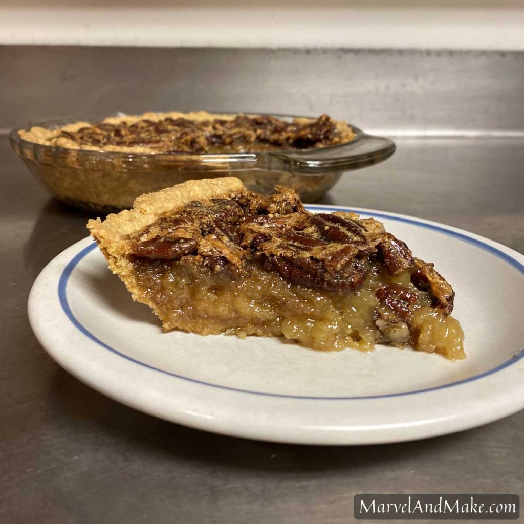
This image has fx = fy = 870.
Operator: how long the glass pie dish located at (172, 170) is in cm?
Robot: 21.5 centimeters
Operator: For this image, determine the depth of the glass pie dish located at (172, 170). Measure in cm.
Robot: 50.2 centimeters
